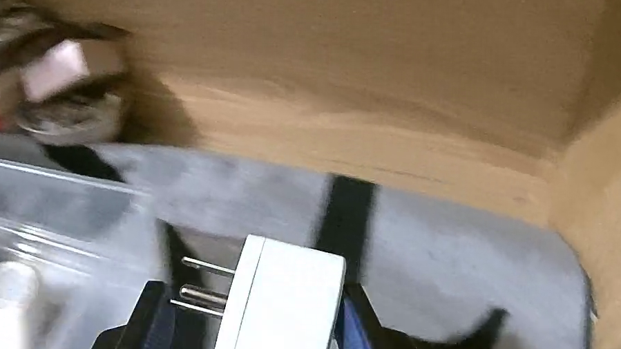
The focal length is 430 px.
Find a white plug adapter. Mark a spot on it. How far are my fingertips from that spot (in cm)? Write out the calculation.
Where the fingertips would meet: pixel (255, 310), depth ≈ 12.9 cm
White plug adapter: pixel (283, 307), depth ≈ 11.0 cm
Forward = object depth - fingertip depth = 11.0 - 12.9 = -1.9 cm
Right of the fingertips ≈ 0.7 cm
Down from the fingertips ≈ -0.6 cm
Straight-line distance = √(forward² + right² + down²) = √((-1.9)² + 0.7² + (-0.6)²) = 2.1 cm
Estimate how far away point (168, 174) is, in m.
0.363
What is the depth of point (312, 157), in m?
0.414
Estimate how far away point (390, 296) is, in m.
0.272
